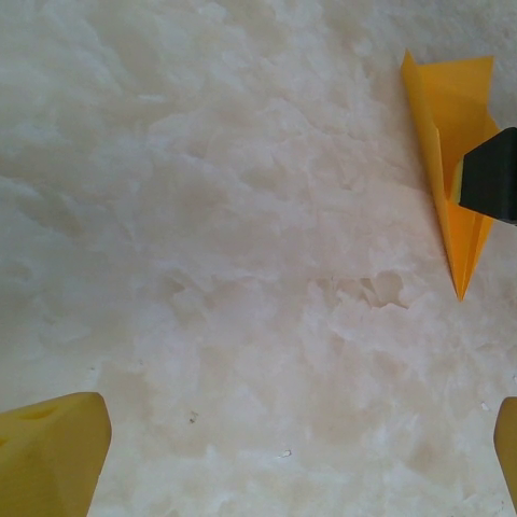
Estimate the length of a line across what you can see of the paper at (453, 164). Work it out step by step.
Real span ≈ 19.4 cm
Edge pixels: (447, 62), (462, 299)
Span in pixels = sqrt((462 - 447)^2 + (299 - 62)^2) = 237 px
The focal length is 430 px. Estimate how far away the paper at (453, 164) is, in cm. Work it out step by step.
Distance = focal length * real span / span in pixels = 430 * 19.4 / 237 = 35.2 cm
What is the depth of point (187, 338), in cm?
21.8
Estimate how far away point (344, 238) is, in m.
0.29
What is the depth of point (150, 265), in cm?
21.6
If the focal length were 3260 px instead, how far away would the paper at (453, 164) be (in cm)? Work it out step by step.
Distance = focal length * real span / span in pixels = 3260 * 19.4 / 237 = 266.9 cm
